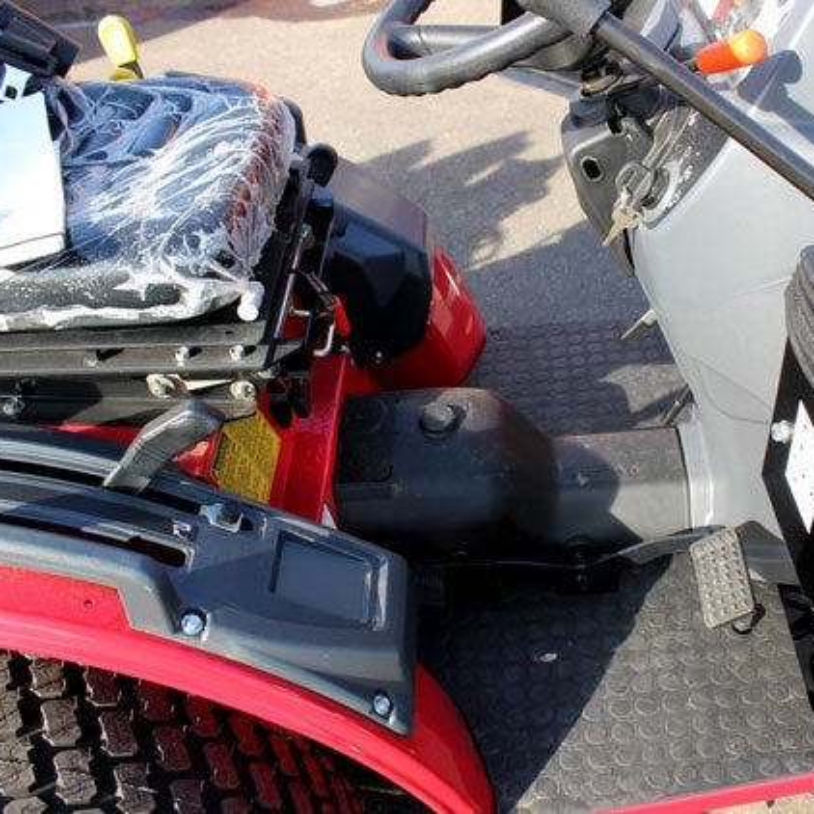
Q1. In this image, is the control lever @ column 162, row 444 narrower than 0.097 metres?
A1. yes

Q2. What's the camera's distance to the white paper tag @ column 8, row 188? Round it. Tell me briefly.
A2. 1.7 metres, roughly.

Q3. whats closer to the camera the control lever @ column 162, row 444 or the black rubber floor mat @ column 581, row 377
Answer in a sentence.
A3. Pretty sure it's the control lever.

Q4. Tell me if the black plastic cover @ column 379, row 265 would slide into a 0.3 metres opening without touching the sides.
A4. yes

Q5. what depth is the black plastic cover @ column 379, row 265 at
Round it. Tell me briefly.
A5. Approximately 2.2 metres.

